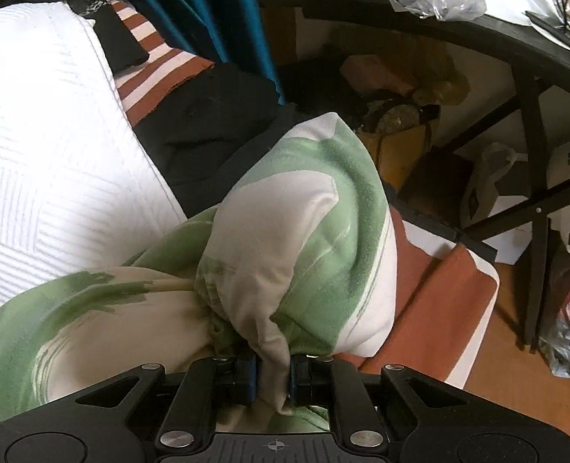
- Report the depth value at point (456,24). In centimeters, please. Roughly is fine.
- 22 cm.
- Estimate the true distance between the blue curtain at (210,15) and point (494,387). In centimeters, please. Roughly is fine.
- 94 cm.
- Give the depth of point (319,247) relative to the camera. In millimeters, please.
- 119 mm.
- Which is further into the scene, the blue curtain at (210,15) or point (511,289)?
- Point (511,289).
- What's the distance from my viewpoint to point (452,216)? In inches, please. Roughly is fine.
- 34 in.
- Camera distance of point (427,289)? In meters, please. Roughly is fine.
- 0.28 m.
